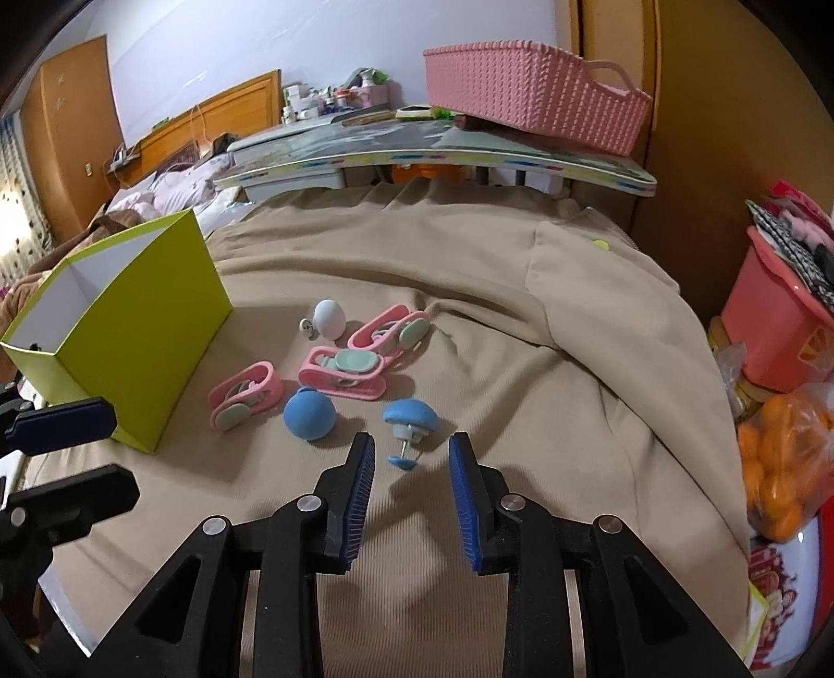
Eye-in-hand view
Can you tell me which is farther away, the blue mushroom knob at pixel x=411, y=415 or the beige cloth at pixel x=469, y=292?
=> the beige cloth
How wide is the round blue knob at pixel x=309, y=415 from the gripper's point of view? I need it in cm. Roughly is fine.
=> 3 centimetres
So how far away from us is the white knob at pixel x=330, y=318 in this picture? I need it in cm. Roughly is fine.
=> 19 centimetres
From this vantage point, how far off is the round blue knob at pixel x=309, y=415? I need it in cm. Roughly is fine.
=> 15 centimetres
